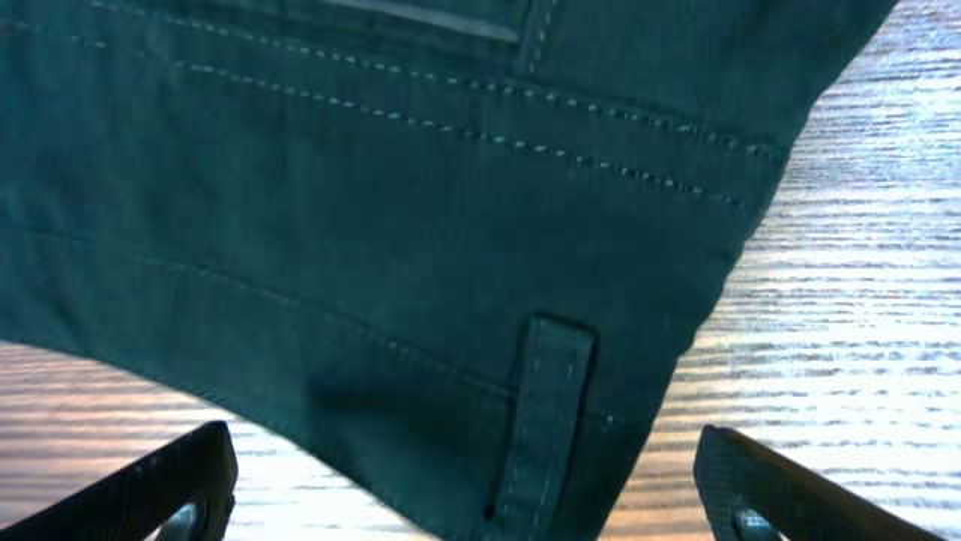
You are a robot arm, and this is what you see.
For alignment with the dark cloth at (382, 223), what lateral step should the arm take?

left by 0.8 in

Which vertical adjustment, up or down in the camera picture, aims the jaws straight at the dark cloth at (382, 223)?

up

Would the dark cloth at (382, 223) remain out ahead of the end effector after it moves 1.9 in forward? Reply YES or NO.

NO

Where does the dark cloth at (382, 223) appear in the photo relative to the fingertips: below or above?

above

